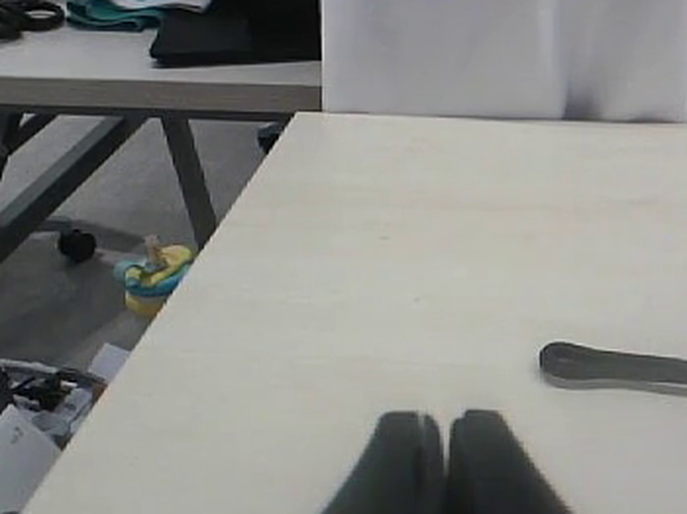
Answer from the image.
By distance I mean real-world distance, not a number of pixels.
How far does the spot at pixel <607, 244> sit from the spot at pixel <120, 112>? 46.1 centimeters
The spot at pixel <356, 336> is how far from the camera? 47.3 centimeters
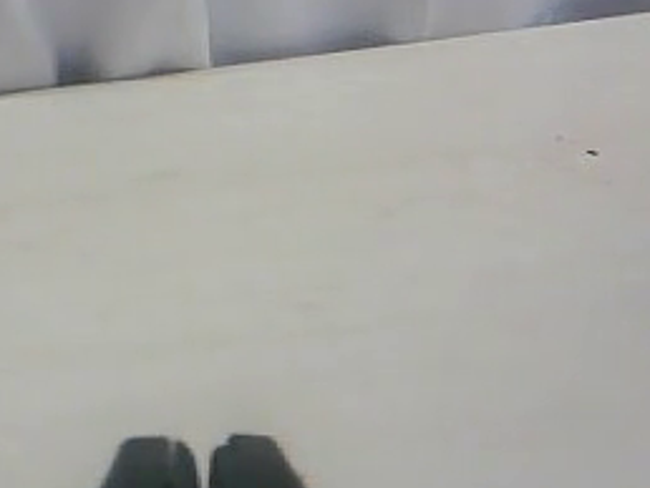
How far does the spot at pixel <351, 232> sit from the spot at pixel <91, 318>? 12.0 centimeters
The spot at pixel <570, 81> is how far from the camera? 66.2 centimeters
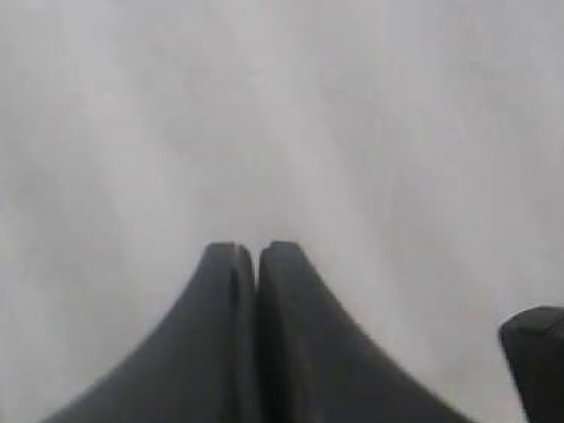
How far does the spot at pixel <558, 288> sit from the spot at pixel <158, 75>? 59.2 centimeters
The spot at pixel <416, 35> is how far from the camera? 92.9 centimeters
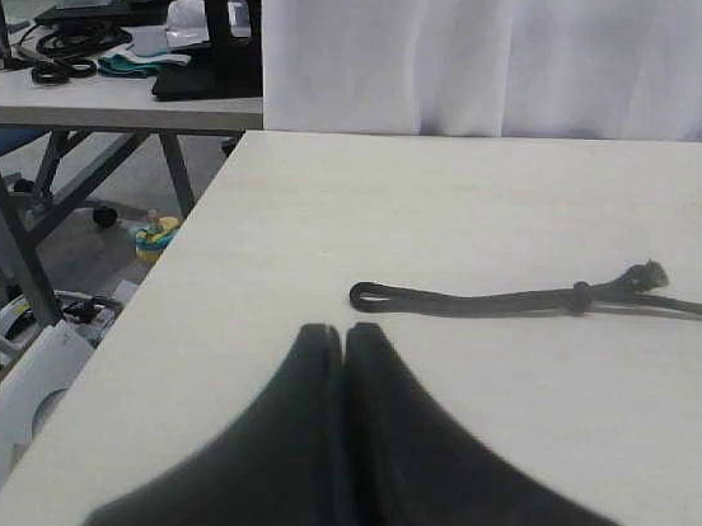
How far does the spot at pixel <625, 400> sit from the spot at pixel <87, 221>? 206.1 centimeters
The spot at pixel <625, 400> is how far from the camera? 36.4 centimeters
